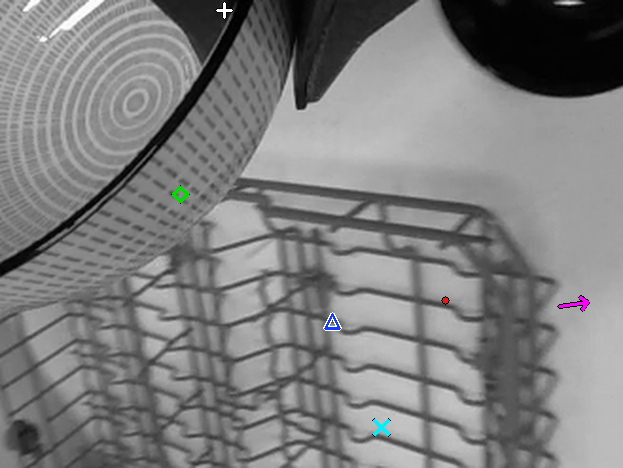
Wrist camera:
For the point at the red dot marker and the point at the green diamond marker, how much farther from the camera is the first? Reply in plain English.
Approximately 359mm.
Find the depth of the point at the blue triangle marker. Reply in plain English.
520mm or so.
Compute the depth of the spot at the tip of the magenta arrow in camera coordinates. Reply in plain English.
Estimated at 422mm.
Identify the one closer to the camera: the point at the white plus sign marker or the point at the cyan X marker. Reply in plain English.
The point at the white plus sign marker, by the look of it.
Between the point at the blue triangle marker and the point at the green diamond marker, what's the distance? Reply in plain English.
roughly 417mm
